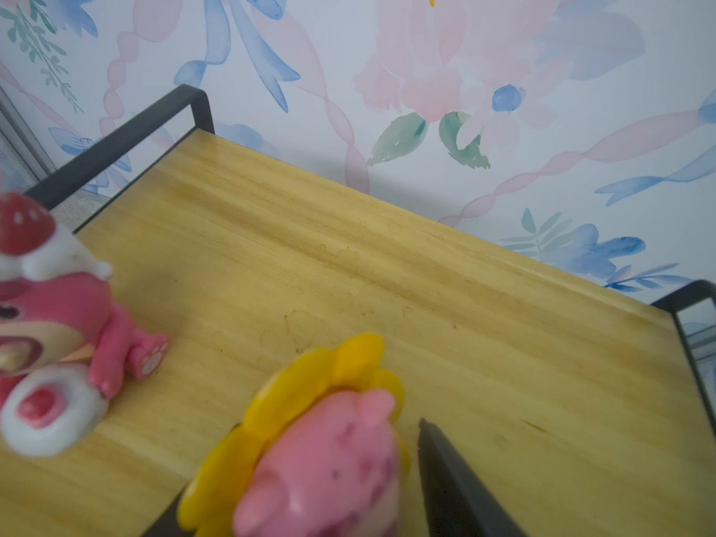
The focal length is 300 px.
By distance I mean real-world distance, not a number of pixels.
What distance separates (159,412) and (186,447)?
0.59 inches

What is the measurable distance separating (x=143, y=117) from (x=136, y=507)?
152 millimetres

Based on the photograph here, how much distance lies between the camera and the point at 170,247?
0.435 feet

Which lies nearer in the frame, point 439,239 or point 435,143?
point 439,239

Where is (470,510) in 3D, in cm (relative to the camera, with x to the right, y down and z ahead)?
(2.2, 4.5, 6.2)

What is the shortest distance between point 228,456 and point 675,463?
170 millimetres

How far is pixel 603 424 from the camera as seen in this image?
5.21 inches

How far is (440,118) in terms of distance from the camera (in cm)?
36.6

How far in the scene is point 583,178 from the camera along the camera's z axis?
0.391 meters

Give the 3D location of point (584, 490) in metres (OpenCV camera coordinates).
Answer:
(0.081, 0.075, 0.116)

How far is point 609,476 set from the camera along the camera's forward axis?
12.1cm

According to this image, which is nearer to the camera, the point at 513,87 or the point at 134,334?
the point at 134,334

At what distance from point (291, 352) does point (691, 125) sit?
0.451 meters

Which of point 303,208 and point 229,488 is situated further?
point 303,208

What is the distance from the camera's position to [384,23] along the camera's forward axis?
0.307m

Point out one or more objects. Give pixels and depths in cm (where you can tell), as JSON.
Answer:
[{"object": "yellow-petalled pink plastic bear", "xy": [322, 464]}, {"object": "yellow wooden shelf", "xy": [439, 287], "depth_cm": 15.3}]

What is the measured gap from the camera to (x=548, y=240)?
1.535 ft

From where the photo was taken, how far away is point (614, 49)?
0.299 metres
